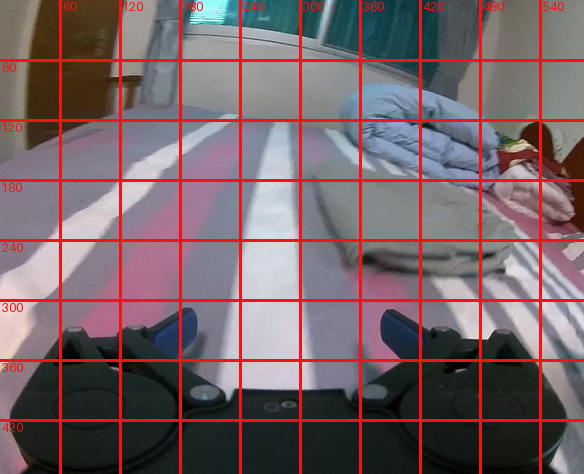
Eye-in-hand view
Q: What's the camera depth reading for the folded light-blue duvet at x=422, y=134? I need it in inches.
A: ~30.2in.
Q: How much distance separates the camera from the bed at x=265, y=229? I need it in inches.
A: ~11.4in.
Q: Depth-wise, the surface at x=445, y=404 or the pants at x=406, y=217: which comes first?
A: The surface at x=445, y=404.
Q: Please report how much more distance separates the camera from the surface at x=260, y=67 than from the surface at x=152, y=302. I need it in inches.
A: ~46.9in.
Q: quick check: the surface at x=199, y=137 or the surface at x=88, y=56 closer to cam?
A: The surface at x=199, y=137.
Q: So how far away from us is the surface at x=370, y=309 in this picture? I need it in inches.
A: ~8.4in.
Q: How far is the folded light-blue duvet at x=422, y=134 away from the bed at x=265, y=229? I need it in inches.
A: ~28.0in.
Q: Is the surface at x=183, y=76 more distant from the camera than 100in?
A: No.
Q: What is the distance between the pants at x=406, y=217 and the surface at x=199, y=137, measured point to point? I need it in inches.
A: ~18.9in.
